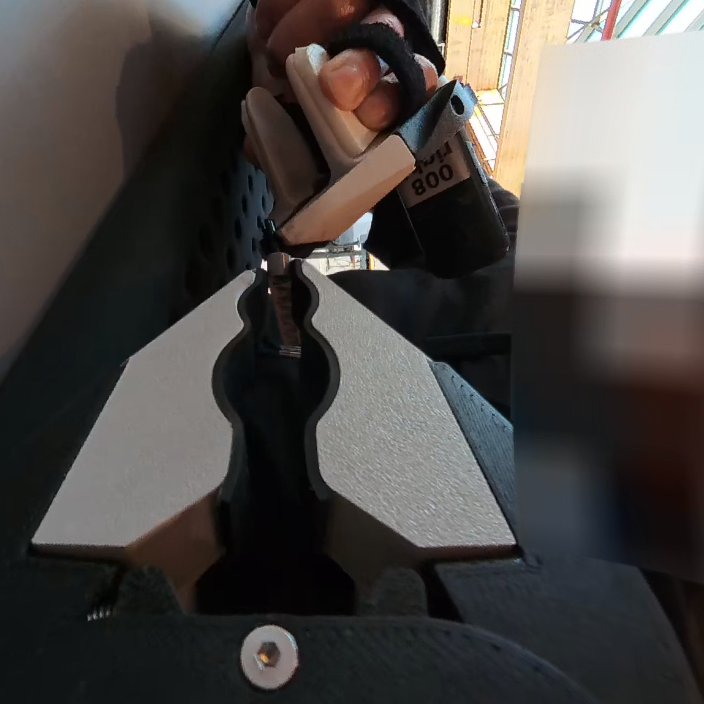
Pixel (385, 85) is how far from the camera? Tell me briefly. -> The estimated depth of pixel (385, 85) from the camera is 0.179 metres.
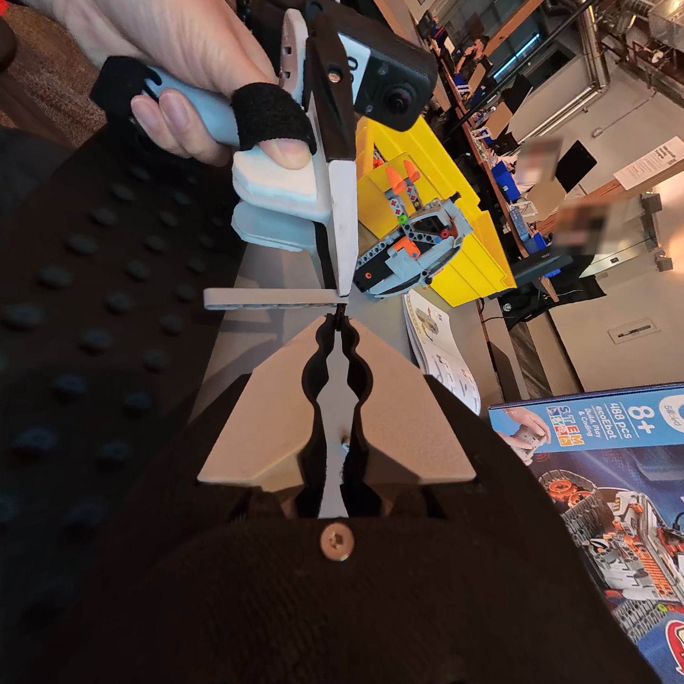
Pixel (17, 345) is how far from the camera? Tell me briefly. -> The estimated depth of pixel (17, 345) from the camera is 0.107 metres.
